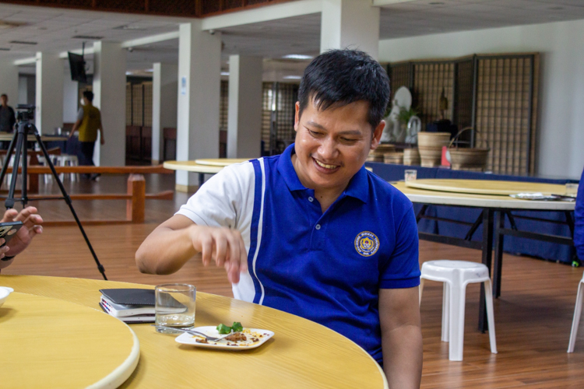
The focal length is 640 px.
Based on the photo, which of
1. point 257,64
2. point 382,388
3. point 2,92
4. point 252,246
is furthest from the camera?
point 2,92

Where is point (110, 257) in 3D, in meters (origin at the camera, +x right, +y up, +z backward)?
(-1.45, -0.51, -5.11)

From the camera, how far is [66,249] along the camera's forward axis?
5410 mm

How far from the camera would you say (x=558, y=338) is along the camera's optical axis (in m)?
3.46

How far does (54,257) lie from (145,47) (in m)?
8.68

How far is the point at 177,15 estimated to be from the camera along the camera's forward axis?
10.1 m

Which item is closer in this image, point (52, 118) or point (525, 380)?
point (525, 380)

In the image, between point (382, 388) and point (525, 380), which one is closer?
point (382, 388)

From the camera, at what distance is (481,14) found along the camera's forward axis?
337 inches

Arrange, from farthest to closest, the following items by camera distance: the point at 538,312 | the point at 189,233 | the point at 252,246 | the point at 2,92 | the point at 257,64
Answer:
the point at 2,92 → the point at 257,64 → the point at 538,312 → the point at 252,246 → the point at 189,233

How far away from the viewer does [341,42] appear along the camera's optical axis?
762cm

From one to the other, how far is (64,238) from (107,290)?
4.90m

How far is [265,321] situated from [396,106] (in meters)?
10.6

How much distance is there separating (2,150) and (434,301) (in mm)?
8912

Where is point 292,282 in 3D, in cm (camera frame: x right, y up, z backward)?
(0, -19, -138)

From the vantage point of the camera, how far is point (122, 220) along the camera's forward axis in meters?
6.90

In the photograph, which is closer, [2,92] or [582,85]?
[582,85]

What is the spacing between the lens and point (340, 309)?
4.54 feet

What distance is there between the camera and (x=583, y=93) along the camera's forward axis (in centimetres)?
917

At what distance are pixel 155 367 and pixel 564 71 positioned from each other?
960cm

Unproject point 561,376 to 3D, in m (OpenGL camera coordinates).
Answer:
(1.21, -0.82, -2.87)

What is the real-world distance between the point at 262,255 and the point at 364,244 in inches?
8.8

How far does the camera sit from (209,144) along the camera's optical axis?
1078 centimetres
